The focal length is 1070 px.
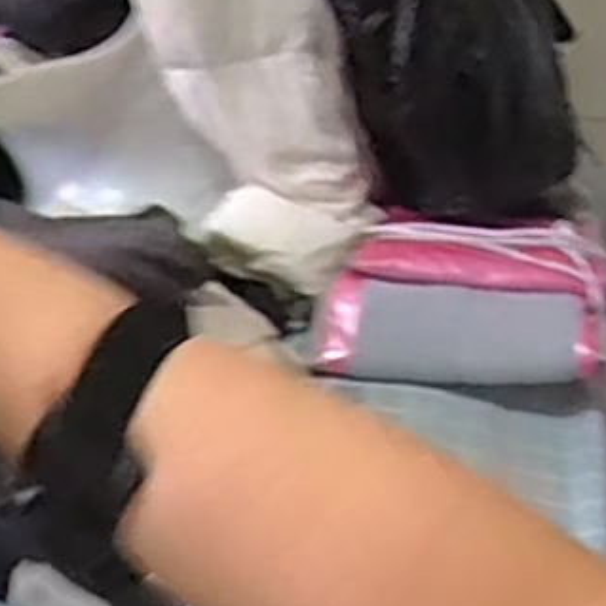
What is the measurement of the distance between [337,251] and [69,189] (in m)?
0.301

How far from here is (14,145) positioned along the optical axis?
1.129 metres

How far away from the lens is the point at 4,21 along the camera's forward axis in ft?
3.898

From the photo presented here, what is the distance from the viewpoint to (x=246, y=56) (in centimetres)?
102.2

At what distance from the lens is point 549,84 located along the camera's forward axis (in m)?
1.135

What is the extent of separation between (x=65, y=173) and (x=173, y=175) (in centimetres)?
11.9

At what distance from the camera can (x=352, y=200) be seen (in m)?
1.065

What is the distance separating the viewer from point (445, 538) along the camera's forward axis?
27.1cm

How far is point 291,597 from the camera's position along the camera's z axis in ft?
0.952

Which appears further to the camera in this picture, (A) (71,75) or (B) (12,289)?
(A) (71,75)

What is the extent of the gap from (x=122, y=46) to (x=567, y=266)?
46.0 centimetres

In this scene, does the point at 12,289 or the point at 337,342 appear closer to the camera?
the point at 12,289

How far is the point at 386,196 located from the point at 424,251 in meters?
0.114

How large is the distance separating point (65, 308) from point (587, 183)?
1.249 metres

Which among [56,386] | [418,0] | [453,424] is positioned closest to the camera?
[56,386]

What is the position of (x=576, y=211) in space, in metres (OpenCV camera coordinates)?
(0.334, -0.111, 1.297)

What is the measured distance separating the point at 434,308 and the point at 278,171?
214 mm

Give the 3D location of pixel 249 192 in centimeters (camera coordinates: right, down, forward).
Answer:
(-5.0, -10.4, 103.7)

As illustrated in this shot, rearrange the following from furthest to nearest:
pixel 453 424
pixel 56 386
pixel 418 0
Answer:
pixel 418 0 → pixel 453 424 → pixel 56 386

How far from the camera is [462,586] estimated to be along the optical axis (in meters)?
0.268

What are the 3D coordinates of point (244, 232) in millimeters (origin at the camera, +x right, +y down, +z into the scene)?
(-56, -67, 1054)

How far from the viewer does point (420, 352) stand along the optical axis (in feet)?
3.069

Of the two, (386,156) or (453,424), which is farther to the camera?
(386,156)
